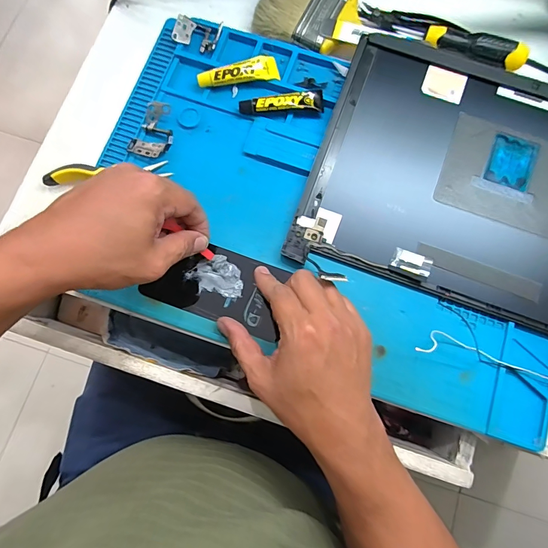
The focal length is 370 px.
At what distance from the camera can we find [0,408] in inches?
40.42

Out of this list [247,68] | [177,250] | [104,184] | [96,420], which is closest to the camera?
[104,184]

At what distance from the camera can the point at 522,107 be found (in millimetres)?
376

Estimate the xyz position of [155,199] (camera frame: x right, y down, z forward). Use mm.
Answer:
(-84, -53, 261)

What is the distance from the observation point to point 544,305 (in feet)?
1.131

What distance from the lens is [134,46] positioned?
41.9 cm

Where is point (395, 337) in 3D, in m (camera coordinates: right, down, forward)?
(0.114, 0.060, 0.345)

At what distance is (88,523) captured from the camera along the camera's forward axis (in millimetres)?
229

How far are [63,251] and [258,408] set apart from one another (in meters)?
0.220

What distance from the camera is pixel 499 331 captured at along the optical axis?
0.345m

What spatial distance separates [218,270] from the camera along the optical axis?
0.352m

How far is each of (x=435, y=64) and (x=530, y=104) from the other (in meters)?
0.106

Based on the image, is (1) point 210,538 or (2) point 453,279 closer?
(1) point 210,538

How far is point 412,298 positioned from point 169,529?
27.3 centimetres

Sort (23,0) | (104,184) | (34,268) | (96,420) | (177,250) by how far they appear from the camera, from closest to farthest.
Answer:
(34,268)
(104,184)
(177,250)
(96,420)
(23,0)

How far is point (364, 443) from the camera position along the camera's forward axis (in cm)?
27.4

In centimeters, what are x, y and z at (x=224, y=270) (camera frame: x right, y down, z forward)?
(-4.8, -0.4, 35.4)

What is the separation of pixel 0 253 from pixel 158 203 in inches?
4.02

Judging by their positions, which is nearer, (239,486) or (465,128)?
(239,486)

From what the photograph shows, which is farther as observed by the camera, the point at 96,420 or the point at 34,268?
the point at 96,420

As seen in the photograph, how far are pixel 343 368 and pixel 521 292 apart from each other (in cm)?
20.3

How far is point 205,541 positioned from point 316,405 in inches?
4.43

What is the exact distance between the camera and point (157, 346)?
0.400 m
